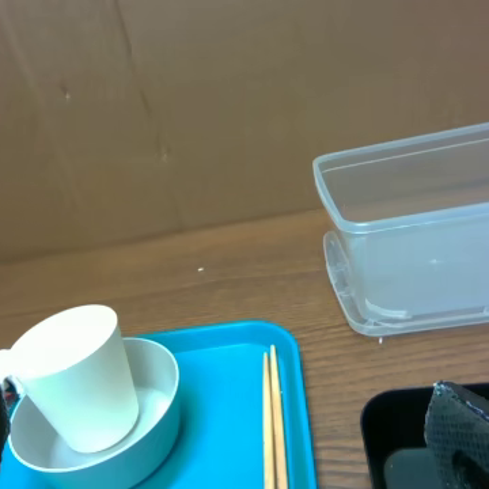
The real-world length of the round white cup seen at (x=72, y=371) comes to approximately 10 cm.
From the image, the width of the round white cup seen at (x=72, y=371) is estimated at 7 cm.
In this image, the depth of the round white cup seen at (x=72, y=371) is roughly 27 cm.
